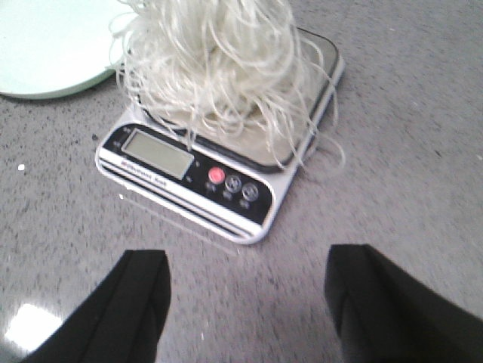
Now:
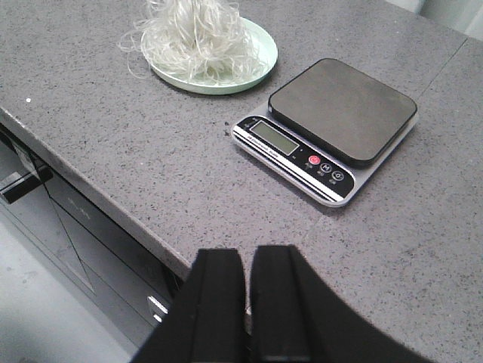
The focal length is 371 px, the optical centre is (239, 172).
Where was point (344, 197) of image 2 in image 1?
[262, 224]
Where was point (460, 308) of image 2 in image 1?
hidden
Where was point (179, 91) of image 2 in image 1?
[19, 103]
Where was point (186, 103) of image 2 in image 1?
[33, 118]
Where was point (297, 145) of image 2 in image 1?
[191, 157]
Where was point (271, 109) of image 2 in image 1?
[144, 112]
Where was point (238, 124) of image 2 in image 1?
[105, 144]
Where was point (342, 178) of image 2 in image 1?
[256, 194]
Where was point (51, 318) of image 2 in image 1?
hidden
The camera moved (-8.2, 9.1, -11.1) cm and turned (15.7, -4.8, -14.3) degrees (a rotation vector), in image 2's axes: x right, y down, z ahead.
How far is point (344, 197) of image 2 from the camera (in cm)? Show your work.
Same point in image 1: (262, 224)
Lens distortion: small
Corrected for the turn = (262, 224) rotated by (-15.7, 4.8, 14.3) degrees = (268, 343)
Parallax in y = 343 - 197 = 146 px
Pixels from centre = 343 - 172 = 171 px
Depth = (focal length * move down - pixels from centre * move ahead) / parallax = (371 * 9.1 - 171 * (-11.1)) / 146 = (3376.1 - (-1898.1)) / 146 = 5274.2 / 146 = 36.1 cm
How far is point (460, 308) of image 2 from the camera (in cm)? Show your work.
Same point in image 1: hidden, so can't triangulate
Depth by eye: about 32.4 cm
